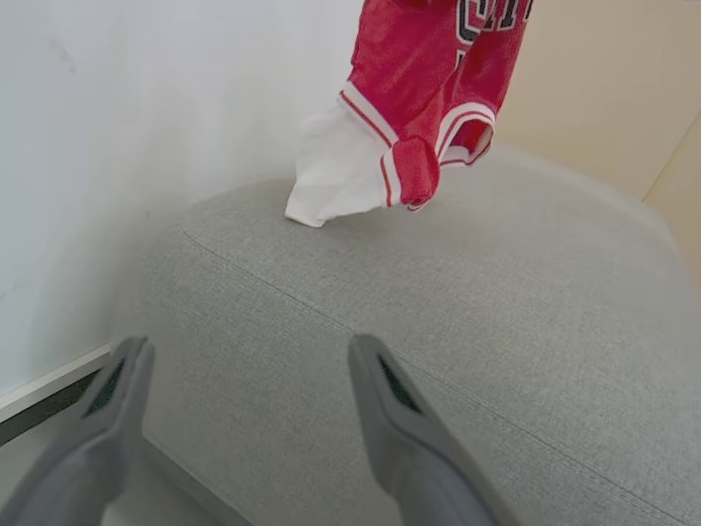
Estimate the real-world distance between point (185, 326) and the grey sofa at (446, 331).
21.9 centimetres
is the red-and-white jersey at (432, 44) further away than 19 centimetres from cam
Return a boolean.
true
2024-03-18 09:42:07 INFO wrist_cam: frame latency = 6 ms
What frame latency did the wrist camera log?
6 ms
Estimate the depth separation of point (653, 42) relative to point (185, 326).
73.3 centimetres
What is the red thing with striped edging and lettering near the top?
A sports jersey
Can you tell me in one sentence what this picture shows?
A red jersey with white trim and a white piece of cloth hang over a grey fabric-covered surface, with two grey gripper fingers in the foreground.
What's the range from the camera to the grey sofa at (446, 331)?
39.5 centimetres
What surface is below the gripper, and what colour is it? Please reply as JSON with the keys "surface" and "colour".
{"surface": "fabric-covered cushioned seat", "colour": "grey"}
